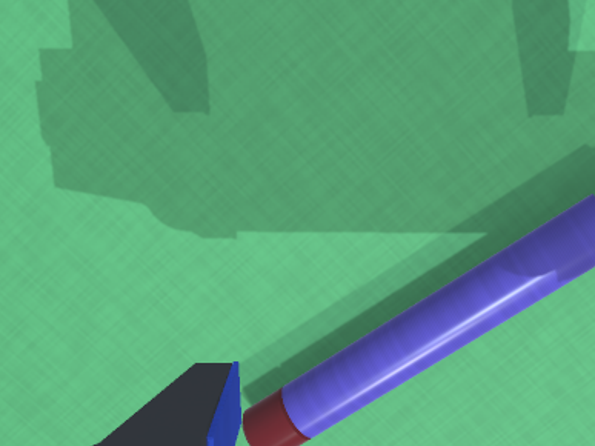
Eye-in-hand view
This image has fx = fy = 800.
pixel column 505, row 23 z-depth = 18 cm
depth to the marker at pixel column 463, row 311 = 18 cm
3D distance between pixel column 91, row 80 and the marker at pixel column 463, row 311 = 10 cm
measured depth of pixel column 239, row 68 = 19 cm
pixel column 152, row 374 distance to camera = 21 cm
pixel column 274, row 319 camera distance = 21 cm
